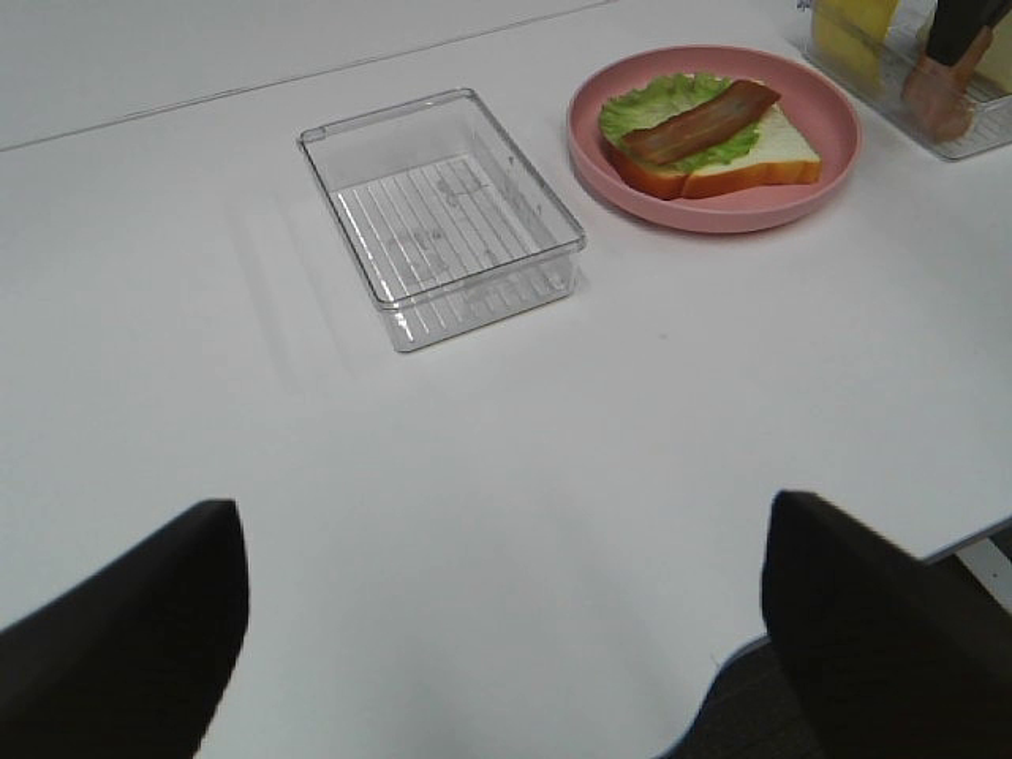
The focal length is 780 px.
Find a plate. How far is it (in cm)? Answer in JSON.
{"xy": [813, 103], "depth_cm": 60.0}
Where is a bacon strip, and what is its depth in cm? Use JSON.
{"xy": [707, 125], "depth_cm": 56.5}
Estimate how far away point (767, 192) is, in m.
0.558
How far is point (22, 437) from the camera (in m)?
0.445
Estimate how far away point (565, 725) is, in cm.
33.5
